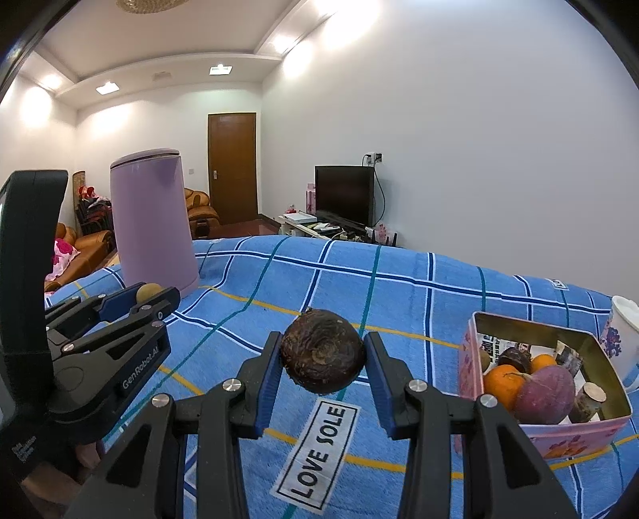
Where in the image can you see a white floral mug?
[623,339]

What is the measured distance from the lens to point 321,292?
0.329 meters

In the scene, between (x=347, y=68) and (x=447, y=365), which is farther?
(x=347, y=68)

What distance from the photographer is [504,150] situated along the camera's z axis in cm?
85.6

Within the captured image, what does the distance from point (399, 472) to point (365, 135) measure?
6.720ft

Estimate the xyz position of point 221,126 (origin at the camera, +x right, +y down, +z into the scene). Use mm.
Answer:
(-1766, -2627, 3494)

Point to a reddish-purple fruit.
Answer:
(545, 395)

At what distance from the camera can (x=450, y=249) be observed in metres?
1.314

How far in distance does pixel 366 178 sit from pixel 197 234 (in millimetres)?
2391

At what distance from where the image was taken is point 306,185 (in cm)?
269.7

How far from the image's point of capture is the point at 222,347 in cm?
23.8

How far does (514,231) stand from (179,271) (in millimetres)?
1341

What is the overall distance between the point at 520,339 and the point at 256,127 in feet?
15.617

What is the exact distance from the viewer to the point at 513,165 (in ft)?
2.755

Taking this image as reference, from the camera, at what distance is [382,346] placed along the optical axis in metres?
0.102

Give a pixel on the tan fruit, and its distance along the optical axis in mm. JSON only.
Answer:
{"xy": [147, 294], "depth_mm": 152}

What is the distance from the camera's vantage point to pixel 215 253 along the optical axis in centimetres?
42.2

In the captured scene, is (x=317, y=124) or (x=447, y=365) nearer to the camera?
(x=447, y=365)

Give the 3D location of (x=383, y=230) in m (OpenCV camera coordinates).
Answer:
(0.424, -0.310, 1.642)

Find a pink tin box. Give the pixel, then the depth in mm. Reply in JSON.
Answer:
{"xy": [471, 371], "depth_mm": 168}

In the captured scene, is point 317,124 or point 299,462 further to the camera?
point 317,124

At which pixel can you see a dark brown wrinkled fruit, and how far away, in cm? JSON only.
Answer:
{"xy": [322, 351], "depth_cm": 10.1}
